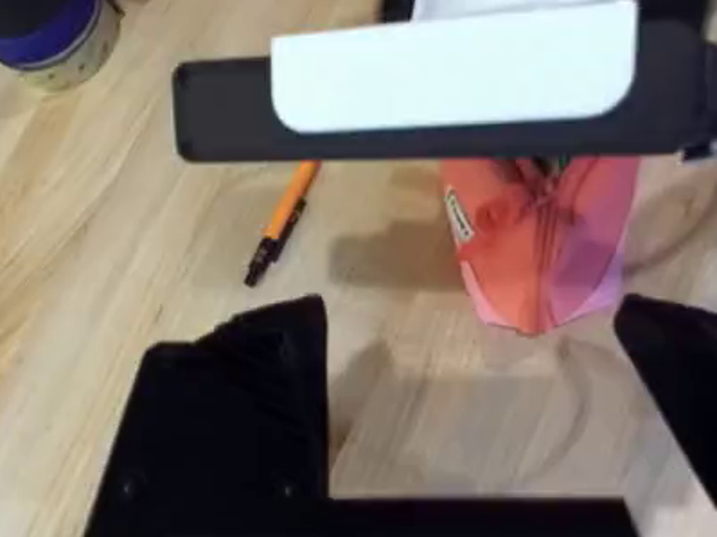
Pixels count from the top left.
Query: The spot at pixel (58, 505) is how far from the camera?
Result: That's 15.7 in.
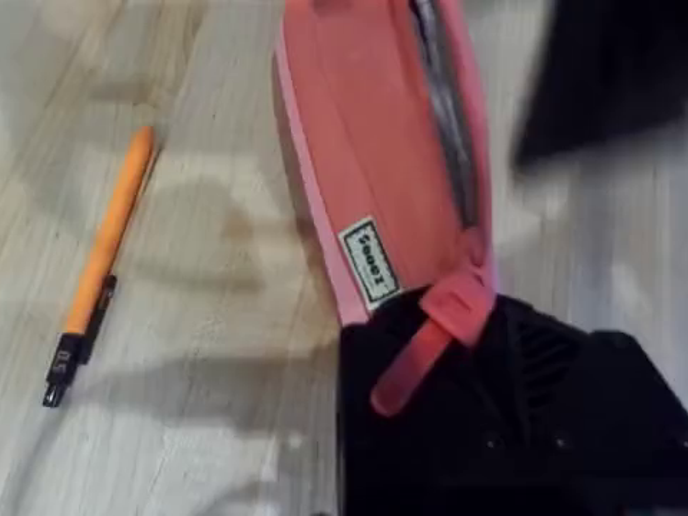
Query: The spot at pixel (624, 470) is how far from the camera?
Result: That's 4.3 in.
